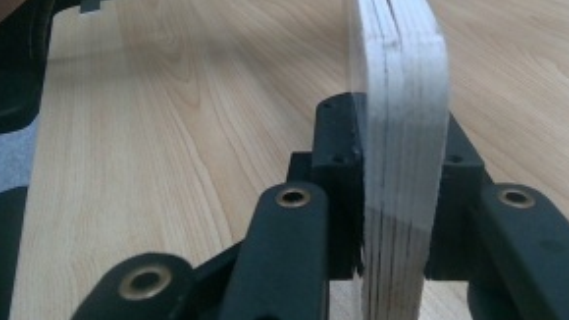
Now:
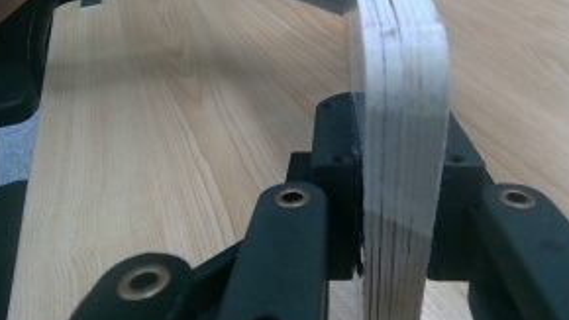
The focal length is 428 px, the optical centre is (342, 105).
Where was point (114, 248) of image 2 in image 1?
[114, 253]
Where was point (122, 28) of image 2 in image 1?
[121, 34]
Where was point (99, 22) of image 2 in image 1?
[97, 28]
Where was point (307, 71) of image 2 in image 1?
[304, 75]
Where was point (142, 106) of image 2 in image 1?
[141, 112]
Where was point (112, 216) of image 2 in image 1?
[112, 222]
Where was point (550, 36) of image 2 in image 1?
[546, 37]
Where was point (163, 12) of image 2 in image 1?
[162, 17]
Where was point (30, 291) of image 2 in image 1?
[30, 297]
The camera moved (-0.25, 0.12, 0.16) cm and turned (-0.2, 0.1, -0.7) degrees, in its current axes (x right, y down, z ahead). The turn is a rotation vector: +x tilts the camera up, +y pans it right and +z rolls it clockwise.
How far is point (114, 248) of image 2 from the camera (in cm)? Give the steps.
Same point in image 1: (114, 253)
Lens distortion: small
With the camera's turn undone = (114, 253) rotated by (0.2, -0.1, 0.7) degrees = (112, 249)
Parallax in x = 112 - 114 = -2 px, too small to triangulate
Estimated depth ≈ 18.9 cm
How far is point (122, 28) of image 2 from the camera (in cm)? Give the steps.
Same point in image 1: (121, 34)
Lens distortion: small
With the camera's turn undone = (121, 34) rotated by (0.2, -0.1, 0.7) degrees = (121, 30)
Parallax in y = 30 - 28 = 2 px, too small to triangulate
Estimated depth ≈ 41.3 cm
